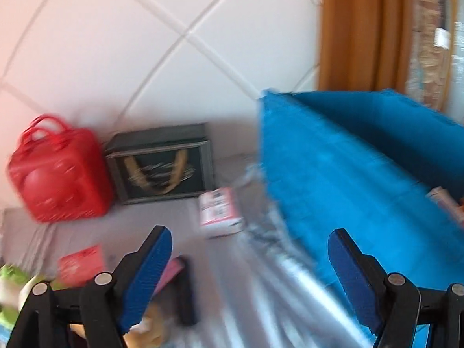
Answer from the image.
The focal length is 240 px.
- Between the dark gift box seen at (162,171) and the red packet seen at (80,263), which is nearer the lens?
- The red packet is closest.
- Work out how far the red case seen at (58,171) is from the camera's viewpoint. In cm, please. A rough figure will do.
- Approximately 43 cm.
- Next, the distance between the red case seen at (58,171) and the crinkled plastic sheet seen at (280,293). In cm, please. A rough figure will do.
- About 54 cm apart.
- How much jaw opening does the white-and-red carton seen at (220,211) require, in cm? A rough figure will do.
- Roughly 9 cm.
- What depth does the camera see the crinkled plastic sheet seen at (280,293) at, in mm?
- Around 398 mm.
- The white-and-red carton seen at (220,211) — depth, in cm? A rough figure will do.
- Roughly 52 cm from the viewpoint.
